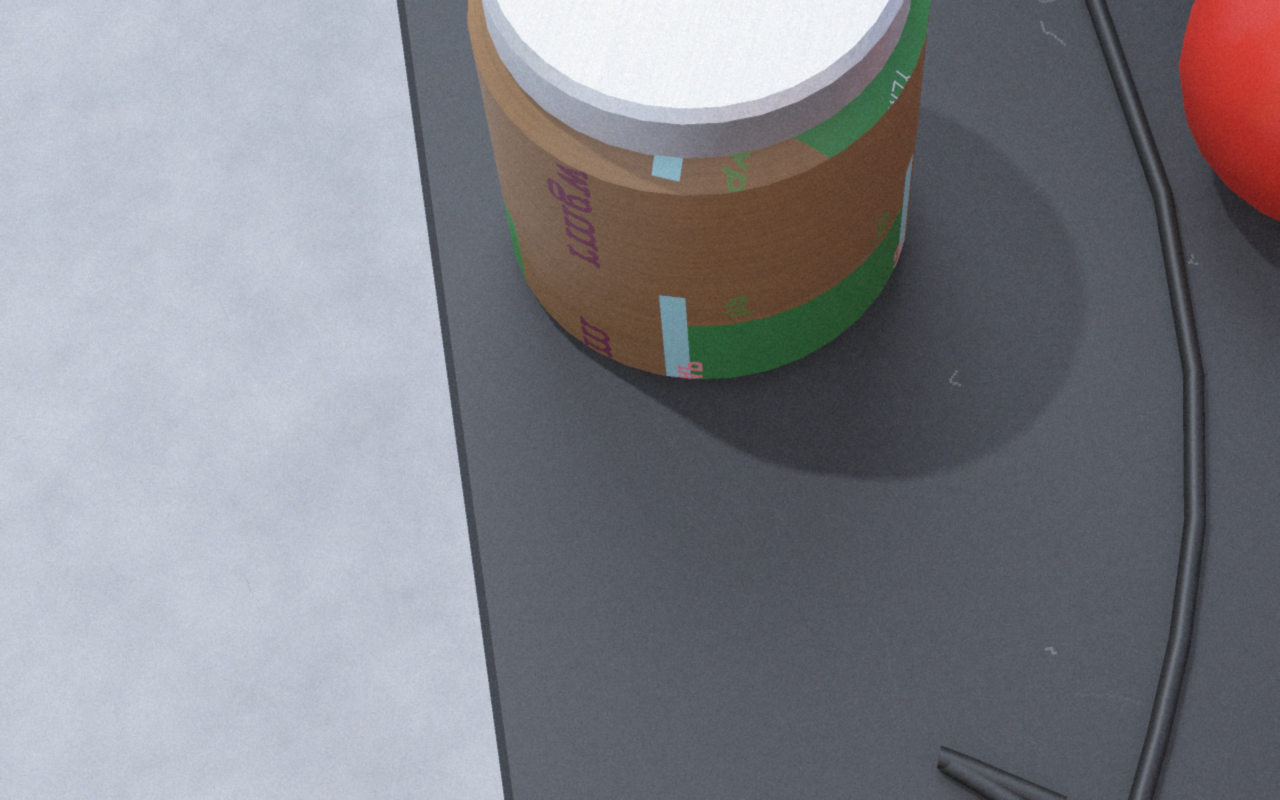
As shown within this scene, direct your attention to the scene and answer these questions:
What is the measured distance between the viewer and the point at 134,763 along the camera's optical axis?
1.28 metres

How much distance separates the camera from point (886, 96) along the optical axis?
41.9 cm

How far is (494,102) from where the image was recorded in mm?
427

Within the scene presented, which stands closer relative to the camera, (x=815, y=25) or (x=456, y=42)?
(x=815, y=25)

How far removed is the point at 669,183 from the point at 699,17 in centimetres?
3.0

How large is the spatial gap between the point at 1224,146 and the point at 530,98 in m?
0.15

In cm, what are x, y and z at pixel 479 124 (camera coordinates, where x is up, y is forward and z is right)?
(6.2, 51.7, -3.6)

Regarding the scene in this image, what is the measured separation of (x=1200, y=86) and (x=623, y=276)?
125mm

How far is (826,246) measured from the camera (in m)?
0.44

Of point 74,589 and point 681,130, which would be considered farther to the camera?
point 74,589

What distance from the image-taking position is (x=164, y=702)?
4.265 ft

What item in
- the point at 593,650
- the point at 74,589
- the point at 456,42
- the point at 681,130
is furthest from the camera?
the point at 74,589

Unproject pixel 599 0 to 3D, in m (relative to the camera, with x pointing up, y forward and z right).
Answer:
(0.071, 0.409, -0.007)

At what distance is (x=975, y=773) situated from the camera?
44.2cm

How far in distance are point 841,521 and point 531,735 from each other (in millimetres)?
77

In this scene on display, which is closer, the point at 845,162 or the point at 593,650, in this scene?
the point at 845,162

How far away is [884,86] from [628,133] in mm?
49

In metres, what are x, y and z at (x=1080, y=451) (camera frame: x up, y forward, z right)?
(-0.011, 0.475, 0.091)

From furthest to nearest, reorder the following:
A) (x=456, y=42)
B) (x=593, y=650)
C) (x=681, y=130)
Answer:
1. (x=456, y=42)
2. (x=593, y=650)
3. (x=681, y=130)

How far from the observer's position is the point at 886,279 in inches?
19.14

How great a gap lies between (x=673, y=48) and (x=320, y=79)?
1.11 meters

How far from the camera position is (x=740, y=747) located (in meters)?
0.45

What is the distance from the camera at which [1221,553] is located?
46.3 centimetres
